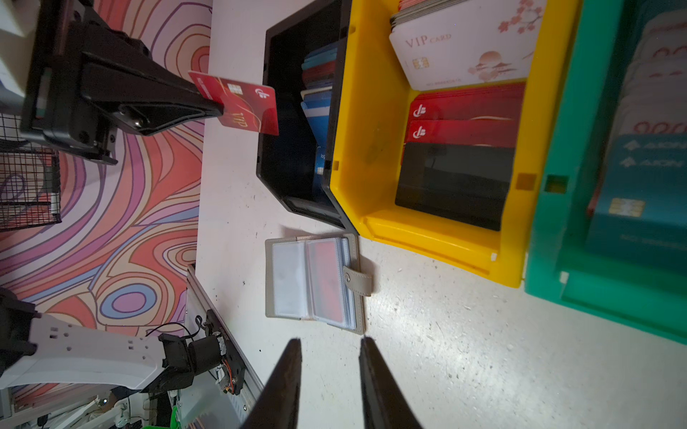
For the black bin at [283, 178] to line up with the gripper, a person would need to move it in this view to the right.
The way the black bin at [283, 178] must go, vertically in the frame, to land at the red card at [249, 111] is up.
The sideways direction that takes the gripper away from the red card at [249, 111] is right.
